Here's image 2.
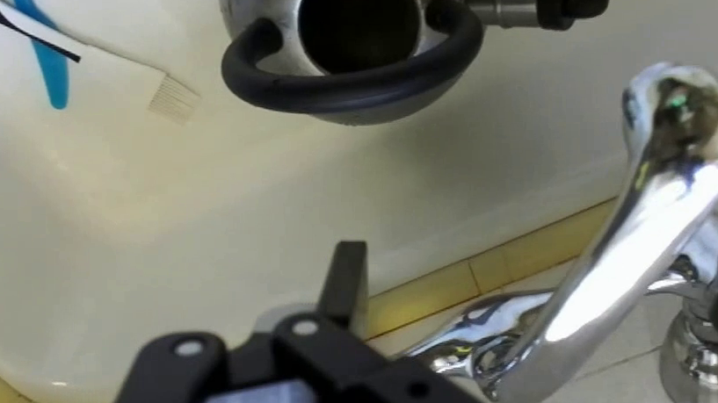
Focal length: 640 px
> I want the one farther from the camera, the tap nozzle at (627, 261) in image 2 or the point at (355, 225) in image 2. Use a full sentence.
Comparing the point at (355, 225) in image 2 and the tap nozzle at (627, 261) in image 2, the more distant object is the point at (355, 225) in image 2.
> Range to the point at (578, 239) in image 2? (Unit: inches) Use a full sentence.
As far as I can tell, the point at (578, 239) in image 2 is 17.0 in from the camera.
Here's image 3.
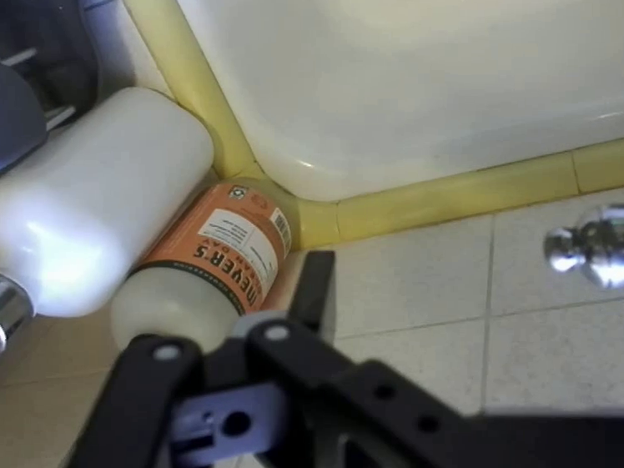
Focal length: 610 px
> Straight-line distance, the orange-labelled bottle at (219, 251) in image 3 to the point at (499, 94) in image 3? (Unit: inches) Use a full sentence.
The distance of the orange-labelled bottle at (219, 251) in image 3 from the point at (499, 94) in image 3 is about 7.9 in.
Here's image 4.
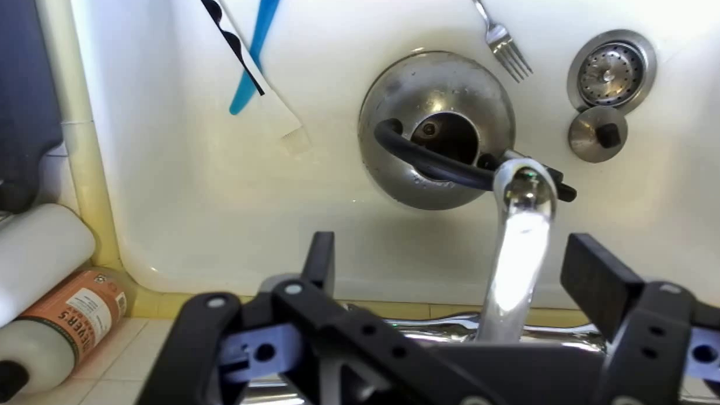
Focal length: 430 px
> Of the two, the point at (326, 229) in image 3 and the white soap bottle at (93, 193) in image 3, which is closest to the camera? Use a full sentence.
From the camera's viewpoint, the closer of the point at (326, 229) in image 3 and the white soap bottle at (93, 193) in image 3 is the white soap bottle at (93, 193) in image 3.
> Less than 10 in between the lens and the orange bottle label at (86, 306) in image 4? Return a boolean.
false
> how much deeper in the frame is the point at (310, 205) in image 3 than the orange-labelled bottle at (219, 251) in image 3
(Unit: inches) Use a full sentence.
The depth of the point at (310, 205) in image 3 minus the depth of the orange-labelled bottle at (219, 251) in image 3 comes out to 3.3 in.
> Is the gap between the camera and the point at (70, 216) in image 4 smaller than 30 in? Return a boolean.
true
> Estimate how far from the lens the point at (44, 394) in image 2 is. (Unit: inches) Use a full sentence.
Looking through the camera, the point at (44, 394) in image 2 is about 20.1 in away.
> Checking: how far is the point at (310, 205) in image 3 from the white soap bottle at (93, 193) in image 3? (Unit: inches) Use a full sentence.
The estimated distance from the white soap bottle at (93, 193) in image 3 to the point at (310, 205) in image 3 is 6.1 in.
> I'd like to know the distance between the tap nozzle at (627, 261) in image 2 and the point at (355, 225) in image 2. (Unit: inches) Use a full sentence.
The tap nozzle at (627, 261) in image 2 and the point at (355, 225) in image 2 are 12.7 in apart.
